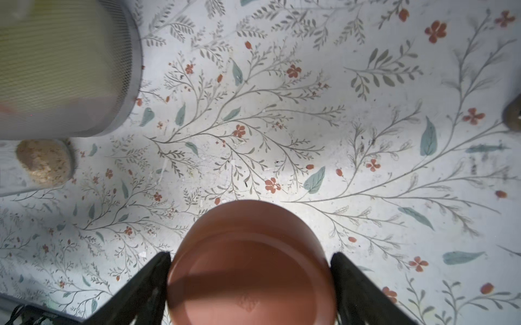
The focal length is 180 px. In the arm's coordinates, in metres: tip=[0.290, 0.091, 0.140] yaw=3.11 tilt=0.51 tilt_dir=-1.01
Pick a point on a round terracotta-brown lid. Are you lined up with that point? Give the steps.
Round terracotta-brown lid: pixel (251, 270)
Going straight down, the gripper lands at: (253, 263)
Error right in the picture ≈ 0.004 m
Error up in the picture ≈ 0.007 m (as if seen from straight overhead; perspective puts the point's pixel below the landing spot)
Picture right, in the arm's axes = (cos(yaw), sin(yaw)) = (cos(3.11), sin(3.11)) = (-1.000, 0.032)
Picture up, in the arm's axes = (-sin(yaw), cos(yaw)) = (-0.032, -1.000)
Move = error right × picture right + error up × picture up = 0.004 × (-1.000, 0.032) + 0.007 × (-0.032, -1.000) = (-0.004, -0.007) m
Target = tip + move = (0.290, 0.091) + (-0.004, -0.007) = (0.286, 0.084) m
Length of the move = √((-0.004)² + (-0.007)²) = 0.008 m
Lined up (within 0.02 m)? 0.008 < 0.02, so yes
